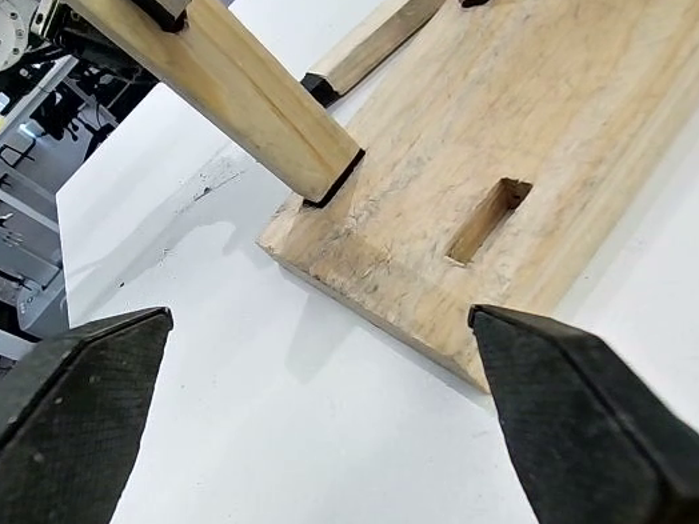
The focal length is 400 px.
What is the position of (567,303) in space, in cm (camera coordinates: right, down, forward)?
(7.5, 1.5, 14.4)

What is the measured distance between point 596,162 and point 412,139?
8.0 centimetres

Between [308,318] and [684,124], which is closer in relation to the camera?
[684,124]

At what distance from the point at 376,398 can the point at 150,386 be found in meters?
0.10

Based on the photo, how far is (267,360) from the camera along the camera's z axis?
0.20m

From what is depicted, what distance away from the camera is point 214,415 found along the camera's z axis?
0.651ft

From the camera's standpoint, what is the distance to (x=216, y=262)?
281mm

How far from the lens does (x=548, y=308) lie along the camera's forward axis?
0.464 ft

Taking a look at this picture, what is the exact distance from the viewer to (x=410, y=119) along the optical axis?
0.681 feet

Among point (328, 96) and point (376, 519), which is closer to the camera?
point (376, 519)

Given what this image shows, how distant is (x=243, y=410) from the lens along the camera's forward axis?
191 millimetres

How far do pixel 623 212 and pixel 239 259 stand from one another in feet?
0.68

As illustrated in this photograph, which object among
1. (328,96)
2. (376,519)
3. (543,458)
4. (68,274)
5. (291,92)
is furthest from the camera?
(68,274)

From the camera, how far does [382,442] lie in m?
0.15

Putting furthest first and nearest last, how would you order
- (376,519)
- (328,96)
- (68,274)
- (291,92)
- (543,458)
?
(68,274)
(328,96)
(291,92)
(376,519)
(543,458)

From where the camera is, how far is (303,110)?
188 mm

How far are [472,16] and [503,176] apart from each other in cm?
11.7

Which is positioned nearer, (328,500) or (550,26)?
(328,500)

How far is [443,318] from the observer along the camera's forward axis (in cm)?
13.9

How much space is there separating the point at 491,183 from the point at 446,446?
0.10 meters

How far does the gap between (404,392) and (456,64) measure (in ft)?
0.53

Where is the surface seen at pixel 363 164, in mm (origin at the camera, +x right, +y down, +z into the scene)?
(7, -49, 209)

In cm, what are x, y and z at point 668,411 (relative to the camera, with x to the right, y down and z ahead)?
(4.4, 2.1, 5.7)
